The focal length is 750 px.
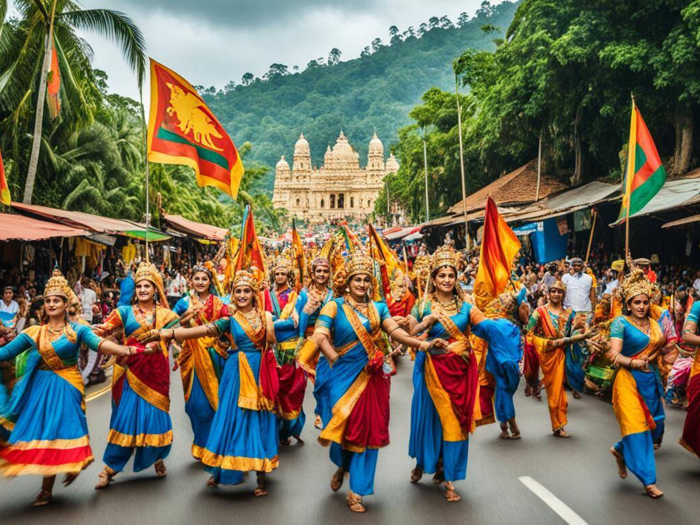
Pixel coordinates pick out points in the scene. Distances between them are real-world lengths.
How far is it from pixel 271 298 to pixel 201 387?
1.50 m

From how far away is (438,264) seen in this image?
5.78 meters

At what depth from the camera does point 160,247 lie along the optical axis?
29.9 metres

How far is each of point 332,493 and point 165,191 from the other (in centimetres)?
3002

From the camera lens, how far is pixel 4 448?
519 centimetres

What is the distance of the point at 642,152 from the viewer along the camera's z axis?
9835 mm

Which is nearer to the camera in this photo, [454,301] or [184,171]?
[454,301]

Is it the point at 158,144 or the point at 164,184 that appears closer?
the point at 158,144

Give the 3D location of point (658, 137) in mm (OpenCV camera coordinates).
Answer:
(8939, -3632, 21521)

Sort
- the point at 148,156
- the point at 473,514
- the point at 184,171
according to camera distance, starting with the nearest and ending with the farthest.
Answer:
the point at 473,514 < the point at 148,156 < the point at 184,171

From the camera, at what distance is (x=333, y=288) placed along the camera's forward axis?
5.96 metres

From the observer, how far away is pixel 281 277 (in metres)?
8.96

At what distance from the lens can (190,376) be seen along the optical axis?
678 centimetres

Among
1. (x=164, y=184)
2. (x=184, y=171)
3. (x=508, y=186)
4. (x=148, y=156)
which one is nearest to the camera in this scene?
(x=148, y=156)

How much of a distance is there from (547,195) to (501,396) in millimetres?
20274

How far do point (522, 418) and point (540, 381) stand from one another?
566mm

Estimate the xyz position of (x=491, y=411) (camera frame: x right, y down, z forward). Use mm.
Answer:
(1312, 1388, 6919)

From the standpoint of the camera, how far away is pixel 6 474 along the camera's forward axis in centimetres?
503

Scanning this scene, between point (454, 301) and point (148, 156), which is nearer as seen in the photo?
point (454, 301)

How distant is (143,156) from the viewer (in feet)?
109

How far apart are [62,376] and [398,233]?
3247 centimetres

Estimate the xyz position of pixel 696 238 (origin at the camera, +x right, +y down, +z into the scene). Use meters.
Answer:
(7.71, -0.54, 16.55)

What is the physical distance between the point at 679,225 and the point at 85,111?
49.0 feet
